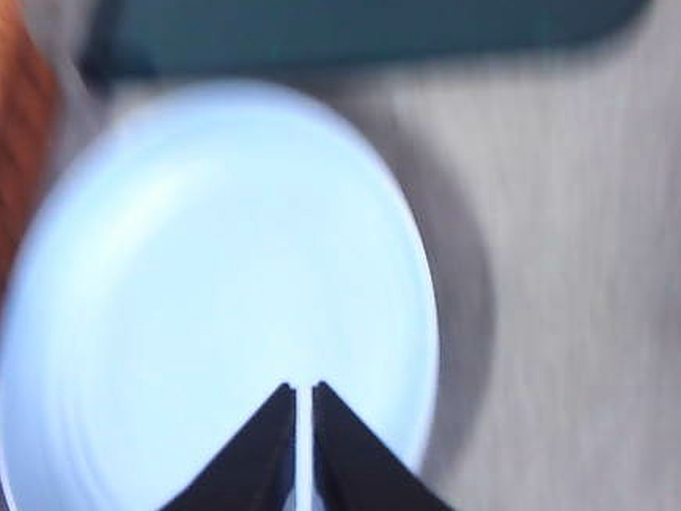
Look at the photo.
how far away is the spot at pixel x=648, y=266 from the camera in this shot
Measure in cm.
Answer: 21.3 centimetres
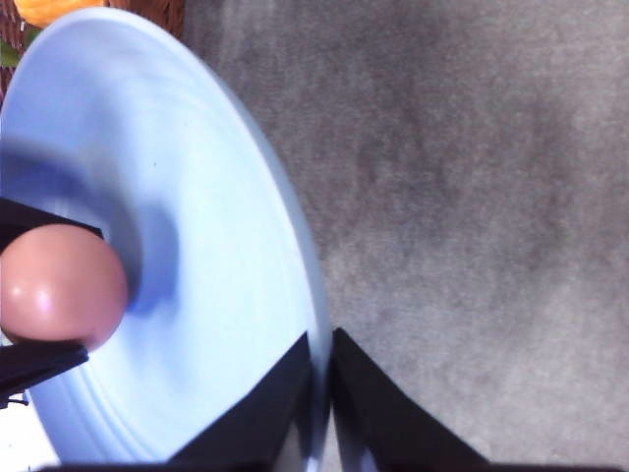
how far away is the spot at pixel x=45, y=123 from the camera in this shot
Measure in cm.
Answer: 18.2 centimetres
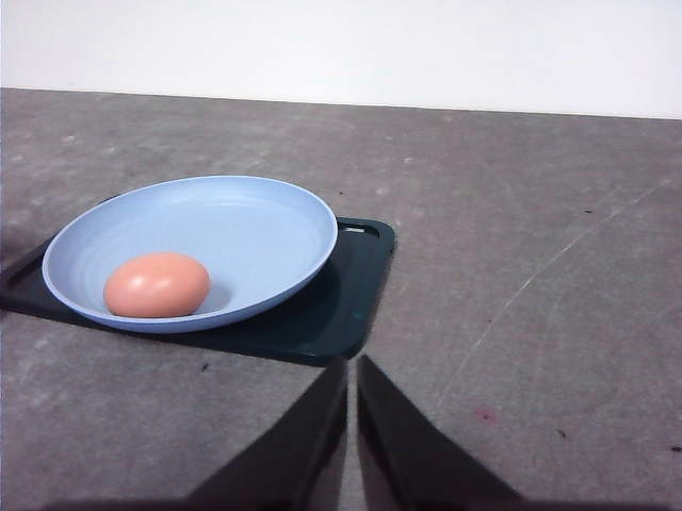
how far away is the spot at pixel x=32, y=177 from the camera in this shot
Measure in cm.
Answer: 50.9 centimetres
